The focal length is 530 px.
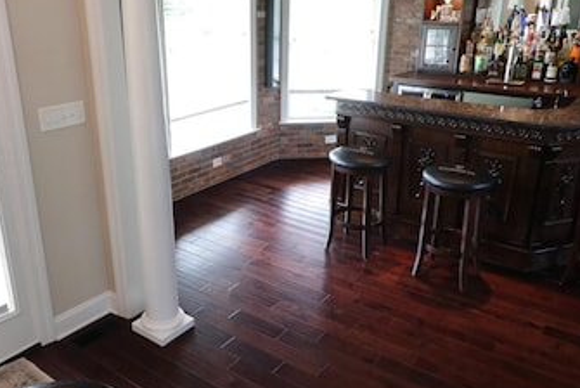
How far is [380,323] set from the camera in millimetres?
3437

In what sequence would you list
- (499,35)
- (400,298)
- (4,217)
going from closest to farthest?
(4,217) < (400,298) < (499,35)

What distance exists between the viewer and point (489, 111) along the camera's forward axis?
3800 mm

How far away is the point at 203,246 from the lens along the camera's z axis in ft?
14.5

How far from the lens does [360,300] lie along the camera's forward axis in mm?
3671

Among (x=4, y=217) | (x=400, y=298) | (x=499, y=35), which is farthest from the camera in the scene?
(x=499, y=35)

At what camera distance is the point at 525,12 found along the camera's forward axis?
5.80 meters

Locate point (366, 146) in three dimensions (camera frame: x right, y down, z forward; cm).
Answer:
(62, -39, 449)

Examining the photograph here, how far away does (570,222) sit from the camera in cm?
403

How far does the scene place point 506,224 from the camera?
4014 mm

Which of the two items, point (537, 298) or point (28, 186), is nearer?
point (28, 186)

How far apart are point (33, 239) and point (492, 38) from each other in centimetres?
511

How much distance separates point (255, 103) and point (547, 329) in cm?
389

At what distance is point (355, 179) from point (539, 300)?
5.68ft

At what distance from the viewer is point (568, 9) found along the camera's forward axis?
5619mm

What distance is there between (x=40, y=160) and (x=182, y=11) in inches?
104

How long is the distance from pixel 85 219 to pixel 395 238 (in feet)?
8.36

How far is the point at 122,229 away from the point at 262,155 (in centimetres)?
337

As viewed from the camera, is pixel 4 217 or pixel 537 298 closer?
pixel 4 217

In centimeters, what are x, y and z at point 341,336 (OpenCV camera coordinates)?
(31, 88, 329)

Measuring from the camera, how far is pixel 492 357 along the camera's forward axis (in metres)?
3.14

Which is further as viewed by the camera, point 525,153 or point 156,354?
point 525,153

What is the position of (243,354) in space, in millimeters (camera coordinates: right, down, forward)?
(-281, 939, 3110)
